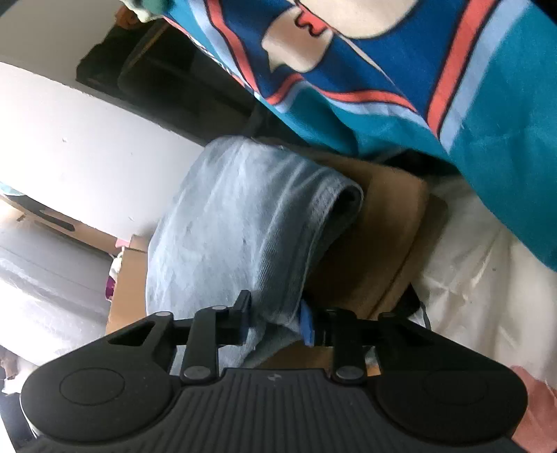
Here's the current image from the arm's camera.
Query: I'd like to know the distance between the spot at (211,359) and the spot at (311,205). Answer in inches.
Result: Around 3.8 inches
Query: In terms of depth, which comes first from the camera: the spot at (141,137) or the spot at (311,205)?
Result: The spot at (311,205)
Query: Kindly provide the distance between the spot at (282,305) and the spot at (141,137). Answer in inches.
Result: Around 16.8 inches
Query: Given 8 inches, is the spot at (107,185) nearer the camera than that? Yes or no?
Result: No
